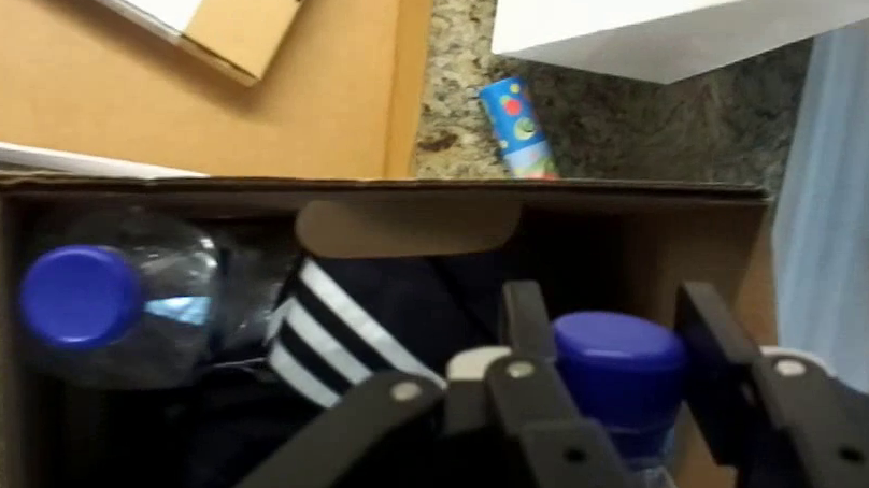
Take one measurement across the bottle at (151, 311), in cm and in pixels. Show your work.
Real span: about 5.9 cm
Edges: (140, 389), (165, 216)
Span in the image = sqrt((165 - 140)^2 + (389 - 216)^2) = 175 px
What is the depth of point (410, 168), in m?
0.52
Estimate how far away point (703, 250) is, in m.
0.40
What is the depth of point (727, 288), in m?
0.39
